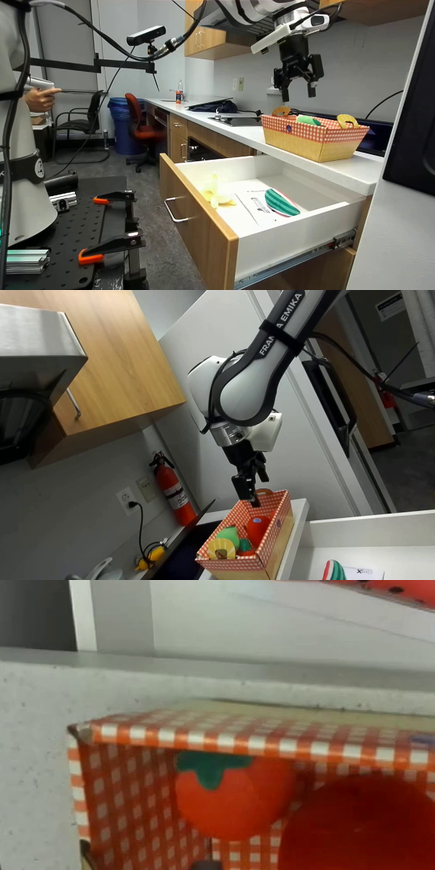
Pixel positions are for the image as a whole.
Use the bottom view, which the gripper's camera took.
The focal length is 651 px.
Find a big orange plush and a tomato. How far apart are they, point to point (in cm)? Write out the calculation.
Big orange plush: pixel (364, 833), depth: about 26.3 cm
Tomato: pixel (232, 798), depth: about 27.8 cm
Gap across the image: about 5.6 cm
Depth gap = 27.8 - 26.3 = 1.5 cm
Total distance = sqrt(gap across the image^2 + depth gap^2) = sqrt(5.6^2 + 1.5^2) = 5.8 cm
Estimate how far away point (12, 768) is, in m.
0.364
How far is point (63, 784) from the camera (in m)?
0.362
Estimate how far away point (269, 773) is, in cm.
28.1
